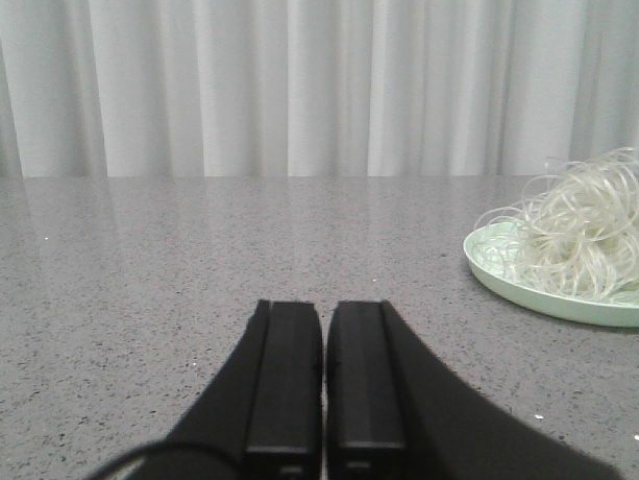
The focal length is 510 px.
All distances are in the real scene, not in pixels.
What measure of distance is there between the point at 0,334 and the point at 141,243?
18.0 cm

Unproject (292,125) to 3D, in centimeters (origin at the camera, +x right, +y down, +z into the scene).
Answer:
(-4.1, -17.3, 77.0)

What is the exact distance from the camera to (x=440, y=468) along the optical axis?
0.07 meters

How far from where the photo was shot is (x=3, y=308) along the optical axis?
0.39m

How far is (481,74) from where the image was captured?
73.9 cm

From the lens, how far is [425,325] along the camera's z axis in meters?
0.35

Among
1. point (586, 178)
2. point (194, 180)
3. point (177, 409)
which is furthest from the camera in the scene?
point (194, 180)

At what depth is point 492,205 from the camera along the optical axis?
0.63 meters

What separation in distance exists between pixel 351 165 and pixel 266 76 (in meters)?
0.19

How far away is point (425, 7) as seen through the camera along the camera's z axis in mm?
715

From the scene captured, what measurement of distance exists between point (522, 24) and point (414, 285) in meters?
0.53

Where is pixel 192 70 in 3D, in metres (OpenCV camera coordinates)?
(-0.189, -0.251, 0.754)

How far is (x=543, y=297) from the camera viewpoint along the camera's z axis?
0.35 meters

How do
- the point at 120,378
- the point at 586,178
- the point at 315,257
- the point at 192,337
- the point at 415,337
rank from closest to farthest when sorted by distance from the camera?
the point at 415,337, the point at 120,378, the point at 192,337, the point at 586,178, the point at 315,257

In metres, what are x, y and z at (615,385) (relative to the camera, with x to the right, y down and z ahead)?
(0.163, 0.080, 0.286)

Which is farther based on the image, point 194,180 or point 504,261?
point 194,180

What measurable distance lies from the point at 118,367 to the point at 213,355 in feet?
0.18

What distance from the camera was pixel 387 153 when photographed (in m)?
0.79

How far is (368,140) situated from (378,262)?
1.219 ft

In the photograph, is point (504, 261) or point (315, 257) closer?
point (504, 261)

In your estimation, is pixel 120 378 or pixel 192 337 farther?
pixel 192 337

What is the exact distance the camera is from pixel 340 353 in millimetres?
98

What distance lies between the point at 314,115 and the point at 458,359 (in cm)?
53.3
